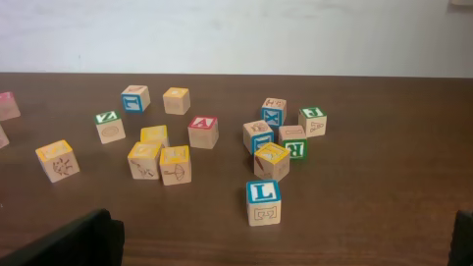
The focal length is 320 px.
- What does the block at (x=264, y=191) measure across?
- 3.1 centimeters
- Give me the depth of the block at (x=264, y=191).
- 30.4 centimeters
